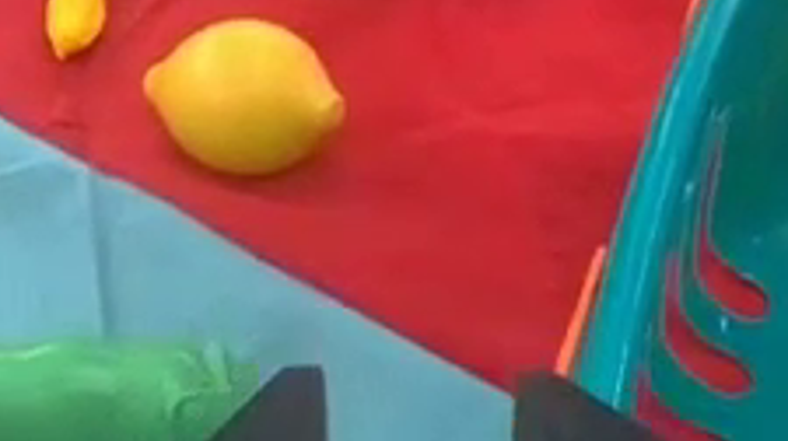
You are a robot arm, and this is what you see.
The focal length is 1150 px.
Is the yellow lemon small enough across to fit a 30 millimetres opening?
no
